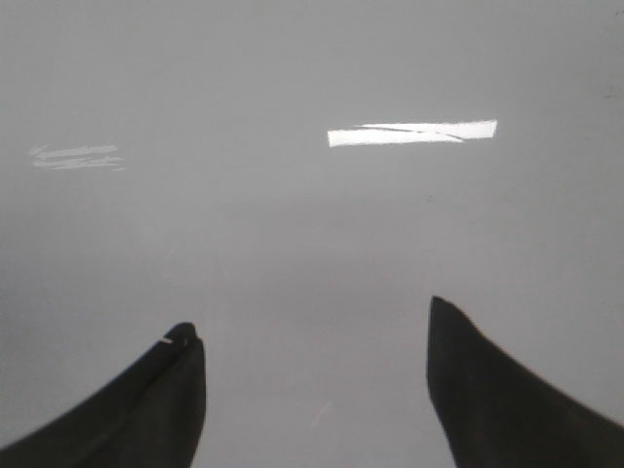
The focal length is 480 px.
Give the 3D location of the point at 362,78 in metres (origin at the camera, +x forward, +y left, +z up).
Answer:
(0.377, -0.042, 0.113)

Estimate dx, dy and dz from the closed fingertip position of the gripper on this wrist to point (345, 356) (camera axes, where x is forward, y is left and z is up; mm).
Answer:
(279, -27, -78)

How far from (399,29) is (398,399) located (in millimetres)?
294

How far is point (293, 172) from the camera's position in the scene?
1.268 feet

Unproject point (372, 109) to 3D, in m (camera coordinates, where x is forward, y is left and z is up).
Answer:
(0.377, -0.050, 0.089)

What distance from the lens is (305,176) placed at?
38.6 centimetres

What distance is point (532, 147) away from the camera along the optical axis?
0.365m

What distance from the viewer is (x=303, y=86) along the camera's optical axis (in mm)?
382

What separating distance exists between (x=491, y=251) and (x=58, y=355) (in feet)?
1.242

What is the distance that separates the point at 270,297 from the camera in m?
0.397

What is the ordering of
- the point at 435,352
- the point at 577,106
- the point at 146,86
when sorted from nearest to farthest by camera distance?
the point at 435,352, the point at 577,106, the point at 146,86

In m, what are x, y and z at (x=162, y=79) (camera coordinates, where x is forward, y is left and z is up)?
(0.393, 0.119, 0.116)

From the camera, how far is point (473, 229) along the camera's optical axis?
0.374 meters

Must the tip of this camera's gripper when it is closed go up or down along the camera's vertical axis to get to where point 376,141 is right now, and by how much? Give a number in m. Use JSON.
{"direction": "up", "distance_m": 0.096}

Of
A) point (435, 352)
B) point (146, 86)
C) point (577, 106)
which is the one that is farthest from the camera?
point (146, 86)

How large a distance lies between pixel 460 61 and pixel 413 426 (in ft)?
0.962

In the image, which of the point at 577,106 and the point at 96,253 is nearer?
the point at 577,106

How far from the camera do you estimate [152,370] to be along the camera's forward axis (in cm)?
8.9

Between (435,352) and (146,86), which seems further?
(146,86)

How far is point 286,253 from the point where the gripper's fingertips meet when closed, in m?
0.277

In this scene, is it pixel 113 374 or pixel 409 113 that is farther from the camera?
pixel 113 374

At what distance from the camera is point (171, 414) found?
0.303 ft

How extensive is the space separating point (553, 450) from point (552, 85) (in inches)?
14.09

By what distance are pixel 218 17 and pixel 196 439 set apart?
35.1 cm

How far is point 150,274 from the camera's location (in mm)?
407

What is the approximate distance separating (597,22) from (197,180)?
12.83 inches

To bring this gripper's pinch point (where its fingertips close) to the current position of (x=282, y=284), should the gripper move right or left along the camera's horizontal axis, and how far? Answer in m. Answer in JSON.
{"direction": "left", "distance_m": 0.025}
